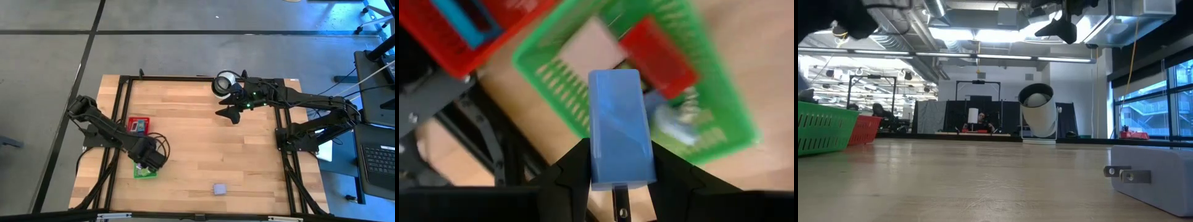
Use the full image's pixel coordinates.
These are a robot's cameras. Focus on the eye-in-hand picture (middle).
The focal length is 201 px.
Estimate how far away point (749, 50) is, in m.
0.17
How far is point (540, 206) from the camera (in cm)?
3.8
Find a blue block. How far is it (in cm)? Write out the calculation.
Position in the image: (618, 126)
Edges: (620, 70), (624, 184)
Span in pixels = sqrt((624 - 620)^2 + (184 - 70)^2) = 114 px
True span ≈ 5.2 cm
Depth = focal length * true span / span in pixels = 201 * 5.2 / 114 = 9.2 cm
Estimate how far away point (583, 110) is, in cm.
17.8
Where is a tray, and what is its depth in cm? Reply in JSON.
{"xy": [707, 80], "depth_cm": 14.3}
